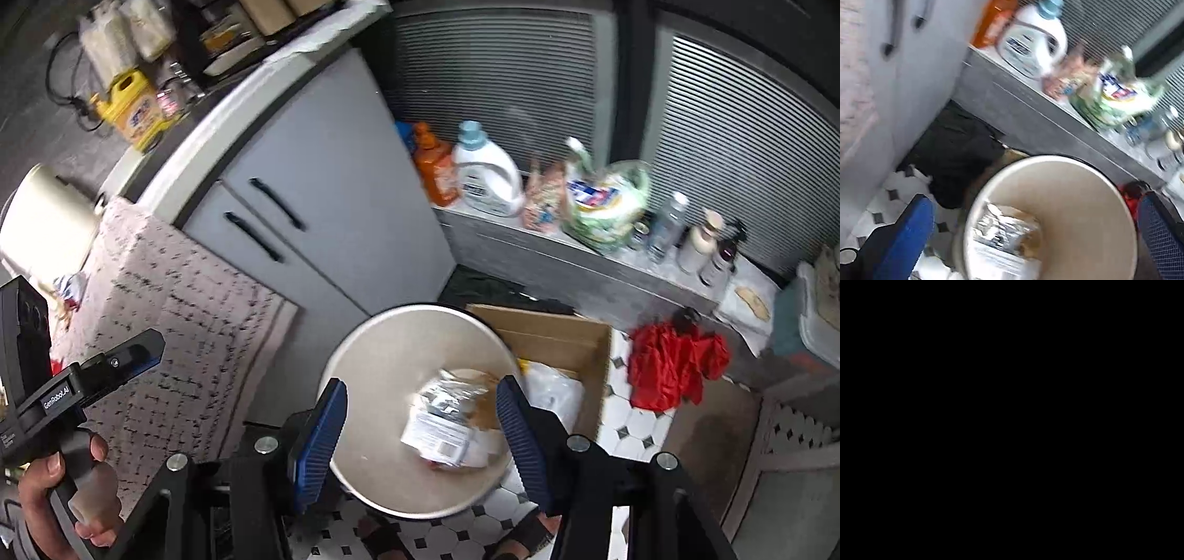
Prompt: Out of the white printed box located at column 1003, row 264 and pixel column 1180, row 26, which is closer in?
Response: the white printed box located at column 1003, row 264

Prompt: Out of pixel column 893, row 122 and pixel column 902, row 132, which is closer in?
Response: pixel column 893, row 122

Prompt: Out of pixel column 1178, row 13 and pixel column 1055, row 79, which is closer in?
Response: pixel column 1178, row 13

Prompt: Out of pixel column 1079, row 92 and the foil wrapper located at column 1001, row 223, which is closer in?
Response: the foil wrapper located at column 1001, row 223

